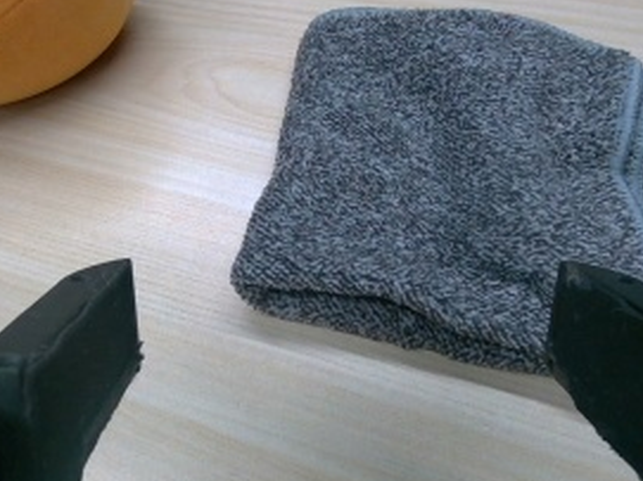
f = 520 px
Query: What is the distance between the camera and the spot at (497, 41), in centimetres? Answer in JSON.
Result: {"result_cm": 20.1}
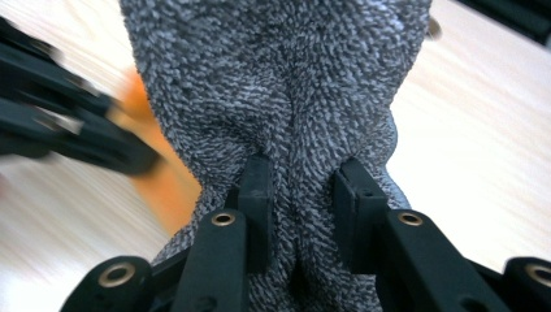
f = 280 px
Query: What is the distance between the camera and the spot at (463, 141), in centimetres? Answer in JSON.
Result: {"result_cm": 28.4}
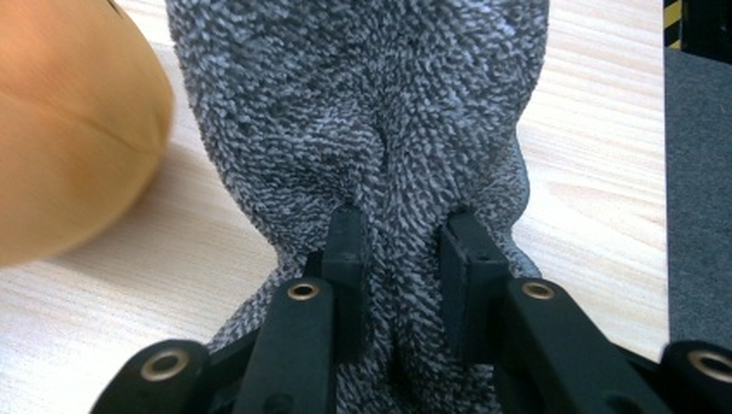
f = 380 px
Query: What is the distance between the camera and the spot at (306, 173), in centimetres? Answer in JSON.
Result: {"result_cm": 9.0}
